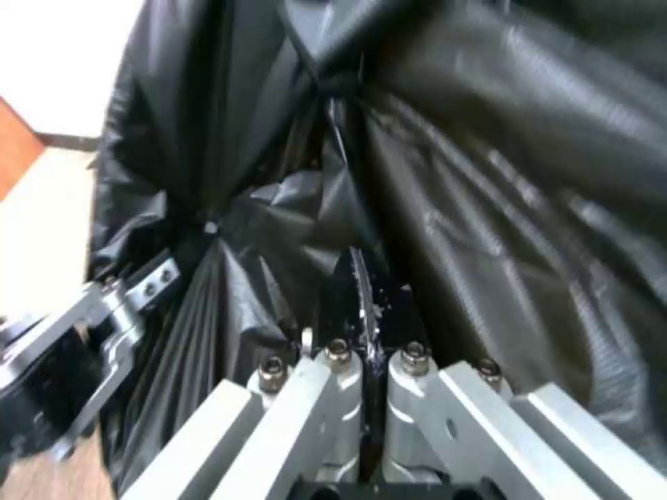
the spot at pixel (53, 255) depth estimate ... 1.040 metres
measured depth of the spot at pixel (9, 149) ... 1.320 metres
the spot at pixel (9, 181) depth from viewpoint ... 1.327 metres
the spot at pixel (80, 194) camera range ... 1.153 metres
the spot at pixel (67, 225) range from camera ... 1.094 metres
